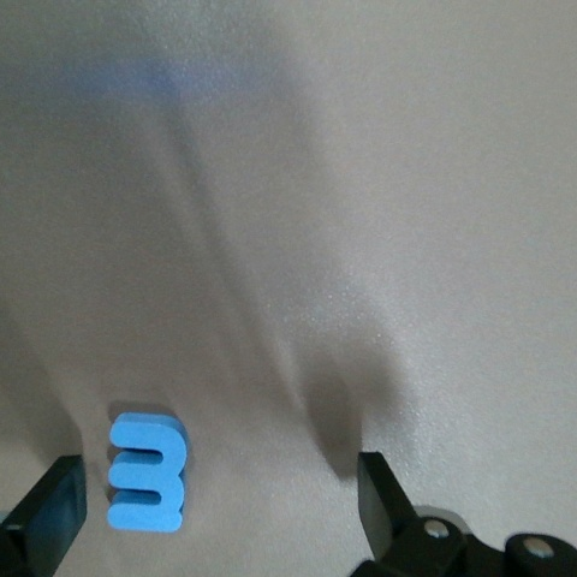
To reach the small blue letter at (147, 471), the hand has to go left.
